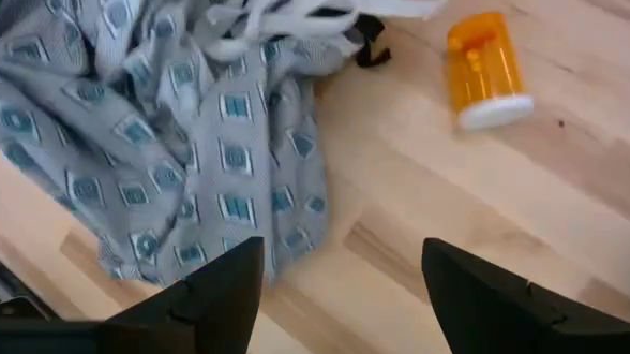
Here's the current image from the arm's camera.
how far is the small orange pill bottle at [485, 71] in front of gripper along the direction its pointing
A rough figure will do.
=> 15 cm
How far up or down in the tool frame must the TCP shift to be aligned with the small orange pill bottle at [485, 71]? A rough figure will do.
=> up by 5 cm
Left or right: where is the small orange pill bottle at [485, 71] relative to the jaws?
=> right
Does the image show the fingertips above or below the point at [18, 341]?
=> above
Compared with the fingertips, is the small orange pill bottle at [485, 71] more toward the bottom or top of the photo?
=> top
